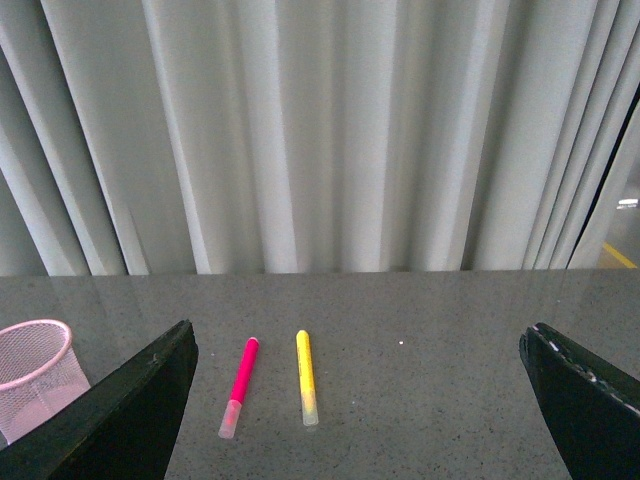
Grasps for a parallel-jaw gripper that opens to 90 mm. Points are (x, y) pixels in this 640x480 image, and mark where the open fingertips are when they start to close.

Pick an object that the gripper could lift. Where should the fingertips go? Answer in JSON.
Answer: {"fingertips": [[290, 374], [320, 371]]}

